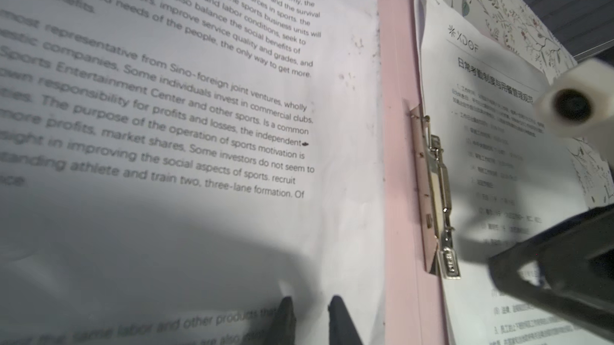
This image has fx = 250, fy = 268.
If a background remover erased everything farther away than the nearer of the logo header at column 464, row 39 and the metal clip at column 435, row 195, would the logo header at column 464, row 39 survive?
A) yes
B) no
B
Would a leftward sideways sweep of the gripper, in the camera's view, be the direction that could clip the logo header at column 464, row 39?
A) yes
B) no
B
